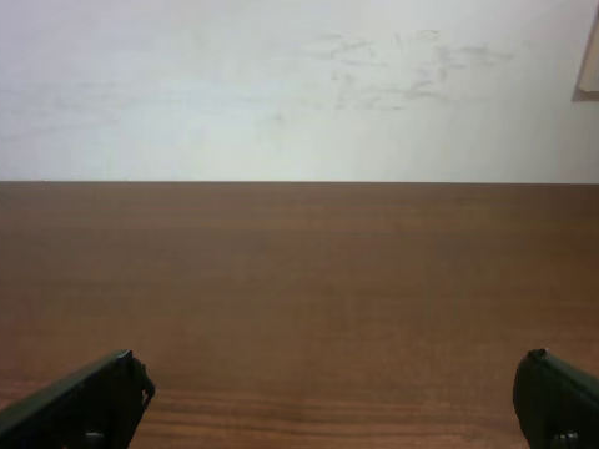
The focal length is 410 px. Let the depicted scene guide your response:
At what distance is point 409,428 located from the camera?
0.26m

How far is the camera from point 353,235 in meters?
0.48

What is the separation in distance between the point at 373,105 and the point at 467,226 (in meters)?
0.21

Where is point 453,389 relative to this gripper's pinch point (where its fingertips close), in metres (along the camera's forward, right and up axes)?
(0.189, 0.105, -0.085)

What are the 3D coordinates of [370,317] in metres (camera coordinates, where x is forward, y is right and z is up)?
(0.353, 0.062, -0.082)

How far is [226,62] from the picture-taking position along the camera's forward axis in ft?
1.78

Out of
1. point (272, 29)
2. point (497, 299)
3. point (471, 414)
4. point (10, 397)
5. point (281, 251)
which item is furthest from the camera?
point (272, 29)

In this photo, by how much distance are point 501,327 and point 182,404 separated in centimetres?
26.0

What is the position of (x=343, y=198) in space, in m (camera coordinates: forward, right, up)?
(0.565, 0.063, 0.036)

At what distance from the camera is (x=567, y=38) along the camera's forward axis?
0.49 metres

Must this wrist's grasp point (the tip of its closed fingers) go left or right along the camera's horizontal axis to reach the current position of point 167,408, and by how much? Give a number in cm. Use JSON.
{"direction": "left", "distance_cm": 9.6}

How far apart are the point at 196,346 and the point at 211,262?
0.395 feet

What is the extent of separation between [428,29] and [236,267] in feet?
1.24

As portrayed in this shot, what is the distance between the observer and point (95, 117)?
23.53 inches

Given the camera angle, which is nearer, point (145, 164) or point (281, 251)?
point (281, 251)

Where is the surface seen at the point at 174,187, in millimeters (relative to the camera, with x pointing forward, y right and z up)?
(617, -186, 55)

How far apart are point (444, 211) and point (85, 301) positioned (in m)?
0.42

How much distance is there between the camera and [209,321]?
0.36 meters

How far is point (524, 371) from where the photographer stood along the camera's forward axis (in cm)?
8.9

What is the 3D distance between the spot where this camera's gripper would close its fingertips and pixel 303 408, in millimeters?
204

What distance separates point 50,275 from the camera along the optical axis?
429 mm

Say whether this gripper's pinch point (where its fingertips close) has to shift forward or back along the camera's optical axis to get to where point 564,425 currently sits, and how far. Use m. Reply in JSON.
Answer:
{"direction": "back", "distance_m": 0.021}

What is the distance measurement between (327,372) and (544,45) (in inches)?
19.30

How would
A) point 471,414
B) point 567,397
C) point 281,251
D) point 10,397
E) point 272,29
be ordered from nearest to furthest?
point 567,397 < point 471,414 < point 10,397 < point 281,251 < point 272,29

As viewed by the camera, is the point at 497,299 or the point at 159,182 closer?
the point at 497,299

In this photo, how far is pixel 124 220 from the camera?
52.9 cm

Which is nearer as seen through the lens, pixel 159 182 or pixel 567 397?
pixel 567 397
